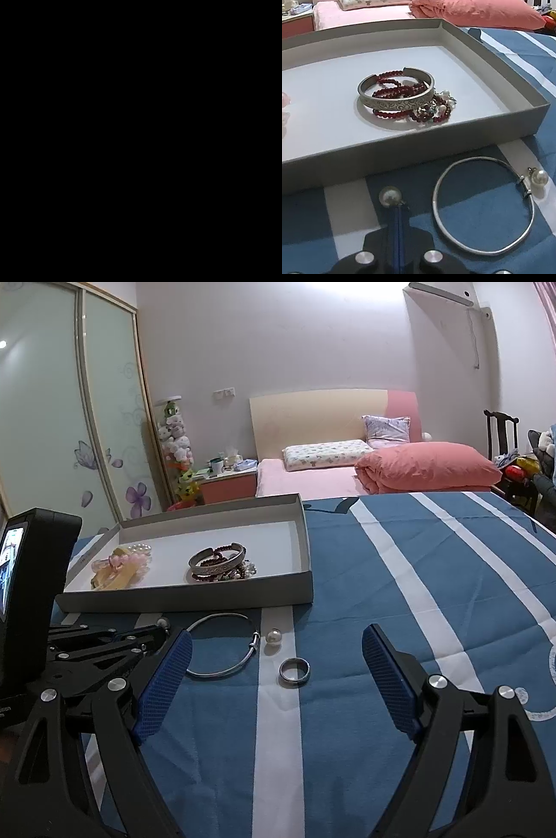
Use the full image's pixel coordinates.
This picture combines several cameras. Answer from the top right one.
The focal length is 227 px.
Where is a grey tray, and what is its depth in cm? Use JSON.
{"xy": [361, 159], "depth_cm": 12.7}
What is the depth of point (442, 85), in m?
0.213
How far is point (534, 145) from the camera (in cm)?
16.6
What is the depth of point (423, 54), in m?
0.256
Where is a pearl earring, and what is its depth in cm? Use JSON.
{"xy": [390, 195], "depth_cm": 13.1}
